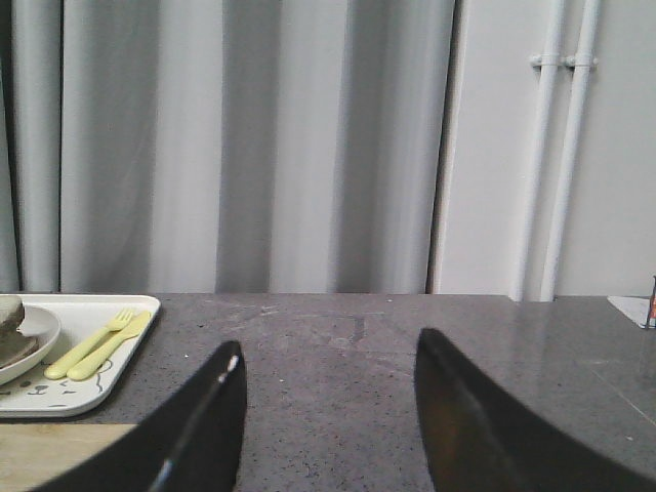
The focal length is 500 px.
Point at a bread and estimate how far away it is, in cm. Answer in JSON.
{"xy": [16, 345], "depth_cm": 51.7}
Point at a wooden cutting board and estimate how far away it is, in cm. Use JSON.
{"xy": [37, 451], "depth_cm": 38.0}
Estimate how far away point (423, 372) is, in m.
0.097
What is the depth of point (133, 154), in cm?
75.2
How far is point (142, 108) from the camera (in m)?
0.742
